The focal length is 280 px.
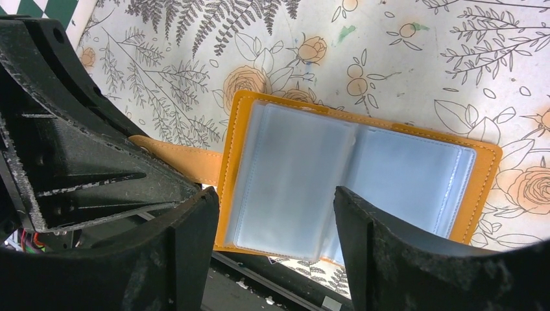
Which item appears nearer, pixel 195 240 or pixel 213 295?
pixel 195 240

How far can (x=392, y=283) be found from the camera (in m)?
0.075

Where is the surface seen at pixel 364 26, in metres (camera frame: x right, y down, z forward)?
(0.053, -0.081, 0.171)

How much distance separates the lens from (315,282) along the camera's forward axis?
20.7cm

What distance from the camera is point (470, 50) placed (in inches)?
6.01

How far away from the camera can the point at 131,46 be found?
242 millimetres

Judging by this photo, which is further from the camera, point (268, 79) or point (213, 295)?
point (213, 295)

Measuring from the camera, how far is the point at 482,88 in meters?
0.153

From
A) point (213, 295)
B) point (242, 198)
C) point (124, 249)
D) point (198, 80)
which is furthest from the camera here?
point (213, 295)

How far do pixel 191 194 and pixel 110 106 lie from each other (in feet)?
0.225

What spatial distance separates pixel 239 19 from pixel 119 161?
128mm

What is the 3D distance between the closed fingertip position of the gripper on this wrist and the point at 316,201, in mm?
39

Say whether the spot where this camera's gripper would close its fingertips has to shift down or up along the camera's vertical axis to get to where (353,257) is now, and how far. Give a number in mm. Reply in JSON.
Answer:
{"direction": "down", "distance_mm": 22}

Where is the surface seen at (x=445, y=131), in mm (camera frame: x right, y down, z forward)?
(98, -16, 162)

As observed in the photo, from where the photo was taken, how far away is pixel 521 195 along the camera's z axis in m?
0.152

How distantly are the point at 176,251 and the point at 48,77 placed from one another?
0.345 feet

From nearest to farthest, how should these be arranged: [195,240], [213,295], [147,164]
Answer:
[195,240] < [147,164] < [213,295]

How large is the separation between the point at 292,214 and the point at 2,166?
146mm

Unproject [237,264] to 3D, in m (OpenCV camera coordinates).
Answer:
(-0.034, 0.087, 0.231)

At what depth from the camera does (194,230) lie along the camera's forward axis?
0.108 metres

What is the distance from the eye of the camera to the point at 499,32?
5.79 inches

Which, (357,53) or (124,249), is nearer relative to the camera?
(124,249)

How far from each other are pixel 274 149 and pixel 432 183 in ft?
0.301

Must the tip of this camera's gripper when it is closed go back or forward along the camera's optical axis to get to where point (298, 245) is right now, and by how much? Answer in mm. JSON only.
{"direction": "forward", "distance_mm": 32}

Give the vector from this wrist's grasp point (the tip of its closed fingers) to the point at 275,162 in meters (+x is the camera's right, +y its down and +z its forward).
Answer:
(-0.001, -0.016, 0.019)

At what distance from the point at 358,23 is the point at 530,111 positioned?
0.347ft

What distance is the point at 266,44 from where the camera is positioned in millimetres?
196
